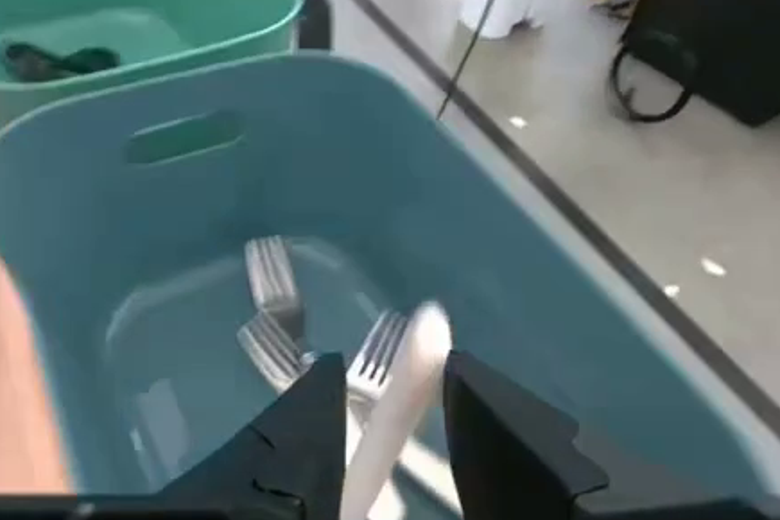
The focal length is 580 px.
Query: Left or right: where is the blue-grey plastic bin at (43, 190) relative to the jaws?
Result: left
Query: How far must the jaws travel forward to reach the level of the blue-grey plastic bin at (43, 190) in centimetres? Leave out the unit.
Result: 14.1
